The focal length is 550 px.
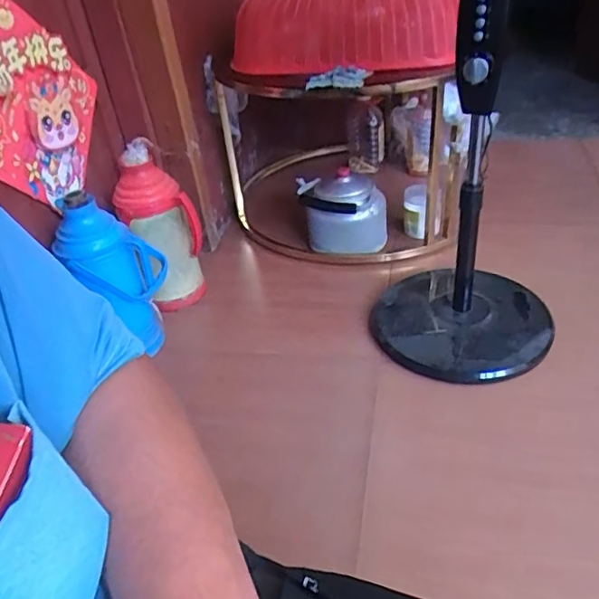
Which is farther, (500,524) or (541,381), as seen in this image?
(541,381)

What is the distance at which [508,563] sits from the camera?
0.818 meters

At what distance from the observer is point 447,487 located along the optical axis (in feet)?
2.956

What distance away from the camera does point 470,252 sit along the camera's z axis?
1.094 meters

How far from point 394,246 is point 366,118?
1.597 ft

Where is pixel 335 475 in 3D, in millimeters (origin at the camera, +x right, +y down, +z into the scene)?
(64, 313, 983)

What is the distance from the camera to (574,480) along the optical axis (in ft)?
2.880

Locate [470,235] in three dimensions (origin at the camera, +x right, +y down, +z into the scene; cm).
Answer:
(32.5, -12.1, 105.0)

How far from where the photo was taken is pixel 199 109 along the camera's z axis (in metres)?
1.400

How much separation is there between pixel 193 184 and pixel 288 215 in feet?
1.161

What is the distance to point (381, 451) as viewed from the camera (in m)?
0.972

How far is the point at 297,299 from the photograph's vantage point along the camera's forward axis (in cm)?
138.6

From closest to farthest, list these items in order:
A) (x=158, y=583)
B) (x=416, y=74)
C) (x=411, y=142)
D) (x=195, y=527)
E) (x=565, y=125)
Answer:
1. (x=158, y=583)
2. (x=195, y=527)
3. (x=416, y=74)
4. (x=411, y=142)
5. (x=565, y=125)

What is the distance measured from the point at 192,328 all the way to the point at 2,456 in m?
1.046

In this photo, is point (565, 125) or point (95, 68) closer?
point (95, 68)

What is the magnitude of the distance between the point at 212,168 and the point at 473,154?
692 millimetres

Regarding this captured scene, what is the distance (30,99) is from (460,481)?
0.997 m

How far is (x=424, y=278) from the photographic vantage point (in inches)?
54.01

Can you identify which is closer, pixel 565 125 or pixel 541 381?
pixel 541 381

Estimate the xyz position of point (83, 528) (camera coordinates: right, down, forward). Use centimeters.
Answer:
(-9.7, 10.3, 24.8)

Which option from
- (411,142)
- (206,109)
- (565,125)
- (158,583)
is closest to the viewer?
(158,583)

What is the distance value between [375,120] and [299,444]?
1.076 meters

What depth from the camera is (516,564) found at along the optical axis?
813mm
